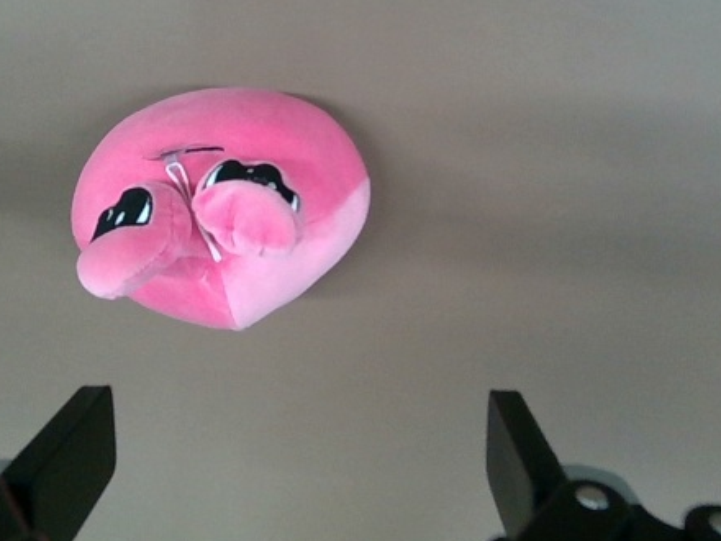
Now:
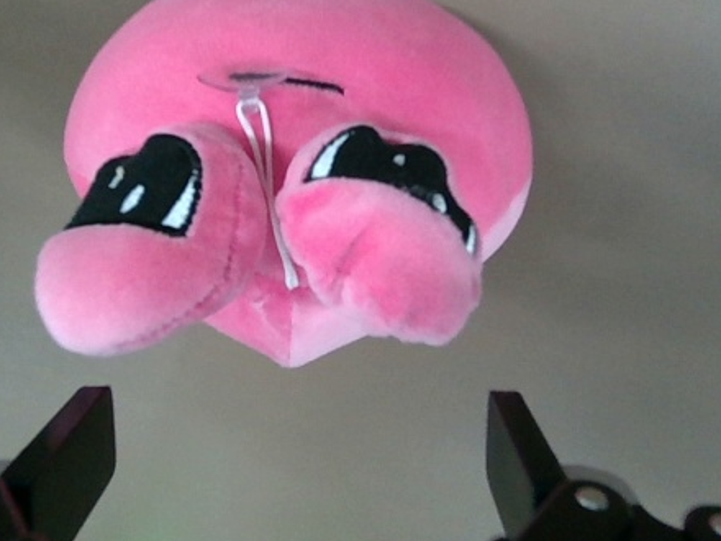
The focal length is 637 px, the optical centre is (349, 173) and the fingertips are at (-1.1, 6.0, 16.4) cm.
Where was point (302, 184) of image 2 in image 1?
[202, 191]
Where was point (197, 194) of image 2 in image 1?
[151, 207]
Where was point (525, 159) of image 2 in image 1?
[356, 170]
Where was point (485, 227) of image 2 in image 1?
[330, 209]
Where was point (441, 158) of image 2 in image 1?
[277, 168]
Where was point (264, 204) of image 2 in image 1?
[186, 208]
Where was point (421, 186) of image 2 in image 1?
[261, 179]
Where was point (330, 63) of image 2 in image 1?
[213, 136]
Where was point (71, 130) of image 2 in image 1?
[75, 214]
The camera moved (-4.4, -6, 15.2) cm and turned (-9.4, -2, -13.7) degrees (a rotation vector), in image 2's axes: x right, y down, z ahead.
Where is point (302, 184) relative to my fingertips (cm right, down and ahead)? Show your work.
Match in image 1: (202, 191)
Lens distortion: small
Without the rotation = (202, 191) rotated by (9.4, 2, 13.7) degrees = (236, 54)
Disparity in y = 54 - 184 = -130 px
Pixels from centre = 54 - 173 = -119 px
Depth = (focal length * move down - pixels from centre * move ahead) / disparity = (637 * (-6) - (-119) * 15.2) / (-130) = (-3822 - (-1808.8)) / (-130) = -2013.2 / (-130) = 15.5 cm
Right of the camera = (x - centre x) * depth / focal length = (302 - 349) * 15.5 / 637 = -1.1 cm
Down from the camera = (y - centre y) * depth / focal length = (184 - 173) * 15.5 / 637 = 0.3 cm
From the fingertips = (right, down, depth) - fingertips = (-1.1, 0.3, 15.5) - (-1.1, 6.0, 16.4) = (0.0, -5.7, -0.9) cm
Between the fingers? no
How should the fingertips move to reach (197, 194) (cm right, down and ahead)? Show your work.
Match in image 1: (151, 207)
Lens distortion: small
Without the rotation = (151, 207) rotated by (9.4, 2, 13.7) degrees = (183, 58)
Disparity in y = 58 - 194 = -136 px
Pixels from centre = 58 - 173 = -115 px
Depth = (focal length * move down - pixels from centre * move ahead) / disparity = (637 * (-6) - (-115) * 15.2) / (-136) = (-3822 - (-1748)) / (-136) = -2074 / (-136) = 15.2 cm
Right of the camera = (x - centre x) * depth / focal length = (197 - 349) * 15.2 / 637 = -3.6 cm
Down from the camera = (y - centre y) * depth / focal length = (194 - 173) * 15.2 / 637 = 0.5 cm
From the fingertips = (right, down, depth) - fingertips = (-3.6, 0.5, 15.2) - (-1.1, 6.0, 16.4) = (-2.5, -5.5, -1.2) cm
Between the fingers? no
